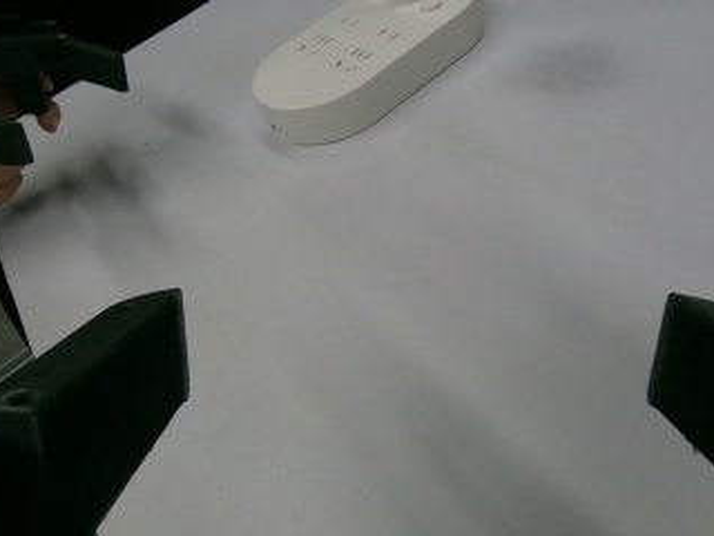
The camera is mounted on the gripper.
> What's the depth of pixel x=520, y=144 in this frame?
Somewhere near 26.5 centimetres.
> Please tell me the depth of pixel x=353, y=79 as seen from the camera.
Its depth is about 29.9 centimetres.
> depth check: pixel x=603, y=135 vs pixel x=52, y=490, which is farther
Probably pixel x=603, y=135.
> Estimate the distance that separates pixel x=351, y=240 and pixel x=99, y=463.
They're about 20.1 centimetres apart.
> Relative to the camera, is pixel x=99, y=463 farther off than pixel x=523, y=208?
no
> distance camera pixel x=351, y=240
Maybe 26.2 centimetres.
